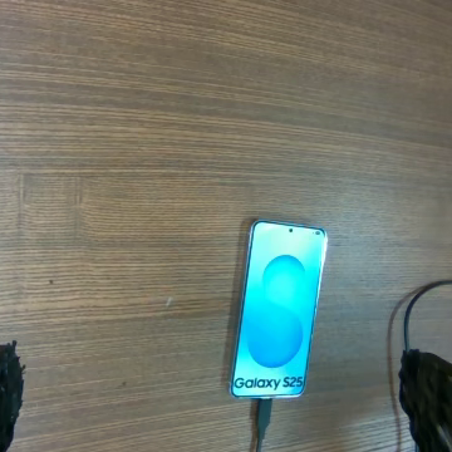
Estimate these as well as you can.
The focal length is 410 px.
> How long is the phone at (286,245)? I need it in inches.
5.7 in.
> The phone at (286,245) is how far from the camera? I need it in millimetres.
Roughly 335 mm from the viewpoint.
